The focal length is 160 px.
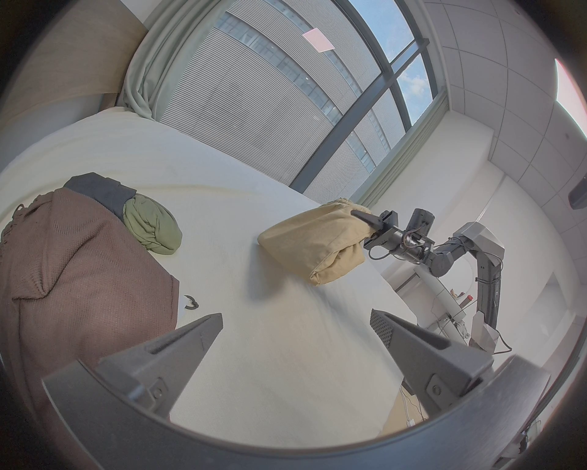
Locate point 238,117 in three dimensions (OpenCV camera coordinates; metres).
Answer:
(-0.401, -0.856, 0.944)

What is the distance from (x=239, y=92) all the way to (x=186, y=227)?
3.615 feet

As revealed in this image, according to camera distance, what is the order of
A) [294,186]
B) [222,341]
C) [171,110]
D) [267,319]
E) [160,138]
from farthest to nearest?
[294,186], [171,110], [160,138], [267,319], [222,341]

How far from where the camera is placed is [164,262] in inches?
8.70

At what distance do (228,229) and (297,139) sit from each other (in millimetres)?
1237

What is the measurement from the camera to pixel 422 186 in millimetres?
1674

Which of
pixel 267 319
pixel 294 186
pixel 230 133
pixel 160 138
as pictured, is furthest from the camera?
pixel 294 186

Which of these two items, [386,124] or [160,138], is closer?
[160,138]

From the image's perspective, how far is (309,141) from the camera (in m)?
1.338

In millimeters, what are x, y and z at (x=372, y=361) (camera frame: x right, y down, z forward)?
(220, 349, 339)

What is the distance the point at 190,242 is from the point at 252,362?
0.250 meters

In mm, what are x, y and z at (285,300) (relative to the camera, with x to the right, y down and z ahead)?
(-18, 148, 344)

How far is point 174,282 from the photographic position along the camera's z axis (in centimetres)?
19.7

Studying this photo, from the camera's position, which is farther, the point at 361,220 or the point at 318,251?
the point at 361,220

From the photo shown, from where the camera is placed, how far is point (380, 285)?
897mm

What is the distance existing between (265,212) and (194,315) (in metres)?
0.480

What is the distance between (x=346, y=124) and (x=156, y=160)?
1.513 metres

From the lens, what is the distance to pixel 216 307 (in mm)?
232

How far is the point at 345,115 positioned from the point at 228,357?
1800 mm

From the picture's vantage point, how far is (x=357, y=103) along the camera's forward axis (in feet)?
3.863

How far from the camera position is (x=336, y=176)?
5.448 feet

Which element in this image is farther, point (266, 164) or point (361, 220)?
point (266, 164)

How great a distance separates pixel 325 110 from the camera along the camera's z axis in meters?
1.171
